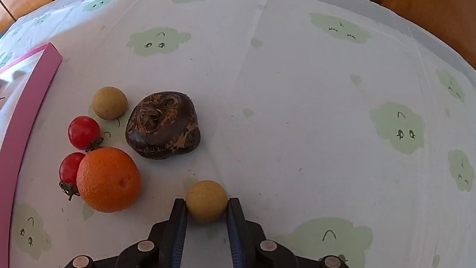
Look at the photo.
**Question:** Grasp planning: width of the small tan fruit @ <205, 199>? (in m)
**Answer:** Around 0.023 metres, I'd say.

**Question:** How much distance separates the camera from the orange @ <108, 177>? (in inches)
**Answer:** Looks like 4.3 inches.

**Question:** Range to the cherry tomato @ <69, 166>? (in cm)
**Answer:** The depth is 12.4 centimetres.

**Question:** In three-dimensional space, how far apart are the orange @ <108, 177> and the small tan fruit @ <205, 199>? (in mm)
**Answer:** Around 54 millimetres, point to point.

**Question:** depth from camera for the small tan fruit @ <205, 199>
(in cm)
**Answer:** Its depth is about 10.9 centimetres.

